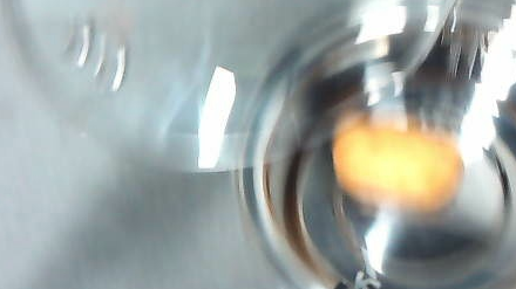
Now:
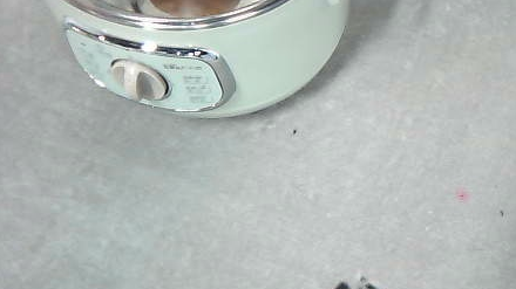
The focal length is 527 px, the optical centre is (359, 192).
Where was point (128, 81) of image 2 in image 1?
out of view
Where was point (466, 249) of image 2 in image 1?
out of view
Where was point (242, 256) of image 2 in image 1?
out of view
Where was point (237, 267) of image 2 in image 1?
out of view
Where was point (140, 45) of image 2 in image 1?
out of view
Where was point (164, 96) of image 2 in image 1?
out of view
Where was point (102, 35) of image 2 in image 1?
out of view
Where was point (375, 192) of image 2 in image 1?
out of view
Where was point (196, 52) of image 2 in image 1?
out of view
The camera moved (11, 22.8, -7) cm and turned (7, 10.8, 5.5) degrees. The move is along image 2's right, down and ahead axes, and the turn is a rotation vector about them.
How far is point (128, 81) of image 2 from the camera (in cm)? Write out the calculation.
Match in image 1: out of view, so can't triangulate
Depth by eye ≈ 37.7 cm
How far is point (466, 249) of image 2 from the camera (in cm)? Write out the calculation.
Match in image 1: out of view, so can't triangulate
Depth by eye ≈ 44.9 cm
